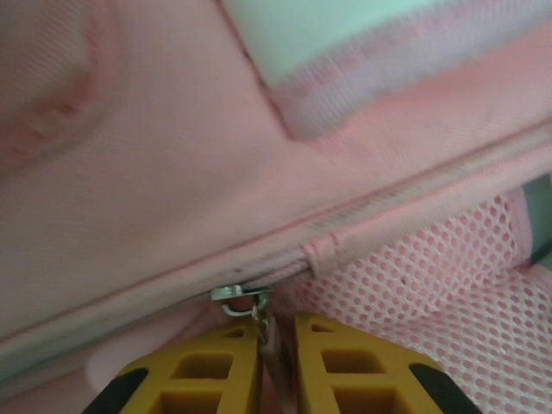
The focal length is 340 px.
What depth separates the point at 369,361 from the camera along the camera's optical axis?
0.233ft

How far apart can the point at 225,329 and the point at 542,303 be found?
3.44 inches

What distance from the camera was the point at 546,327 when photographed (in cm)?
9.2

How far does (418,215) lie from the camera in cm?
8.0

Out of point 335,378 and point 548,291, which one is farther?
point 548,291

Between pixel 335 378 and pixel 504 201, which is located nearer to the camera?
pixel 335 378

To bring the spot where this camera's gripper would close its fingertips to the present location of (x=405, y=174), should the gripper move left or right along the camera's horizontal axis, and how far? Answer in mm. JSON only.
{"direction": "right", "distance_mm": 29}

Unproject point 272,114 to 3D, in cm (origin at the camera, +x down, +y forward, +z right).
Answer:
(-2.0, 7.4, 0.0)

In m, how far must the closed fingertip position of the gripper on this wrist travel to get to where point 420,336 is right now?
0.039

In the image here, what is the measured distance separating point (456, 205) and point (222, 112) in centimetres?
5.9

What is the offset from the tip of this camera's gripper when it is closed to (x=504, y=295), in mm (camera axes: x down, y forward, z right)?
(-9, 3, 64)

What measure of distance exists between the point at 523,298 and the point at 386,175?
0.189 ft

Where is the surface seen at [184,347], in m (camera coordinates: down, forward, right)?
(0.030, 0.073, -0.019)

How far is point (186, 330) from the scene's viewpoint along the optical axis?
89 millimetres

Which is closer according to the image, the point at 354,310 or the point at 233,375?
the point at 233,375

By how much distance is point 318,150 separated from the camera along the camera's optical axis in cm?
7.6

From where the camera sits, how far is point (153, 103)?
0.073 meters

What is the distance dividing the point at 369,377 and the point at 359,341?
13mm

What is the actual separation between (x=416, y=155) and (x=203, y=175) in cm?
5.0

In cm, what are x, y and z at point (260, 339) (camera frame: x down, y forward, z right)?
(3.0, 7.7, -0.3)

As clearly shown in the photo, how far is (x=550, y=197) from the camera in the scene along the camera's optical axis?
9.5 cm

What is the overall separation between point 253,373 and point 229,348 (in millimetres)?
10

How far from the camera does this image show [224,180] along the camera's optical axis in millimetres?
74

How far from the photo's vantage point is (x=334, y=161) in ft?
0.250
